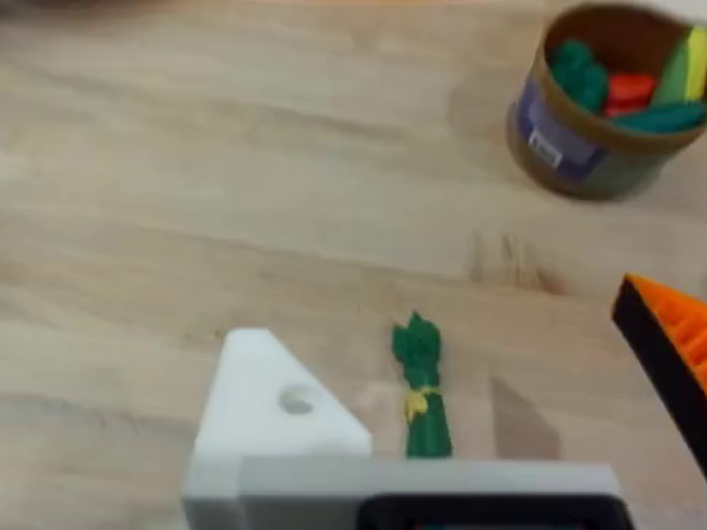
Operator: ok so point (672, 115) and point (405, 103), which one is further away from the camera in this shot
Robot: point (405, 103)
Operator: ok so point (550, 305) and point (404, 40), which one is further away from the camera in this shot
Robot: point (404, 40)
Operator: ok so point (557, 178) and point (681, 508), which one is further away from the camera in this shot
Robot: point (557, 178)
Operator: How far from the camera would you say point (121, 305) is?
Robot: approximately 0.393 m
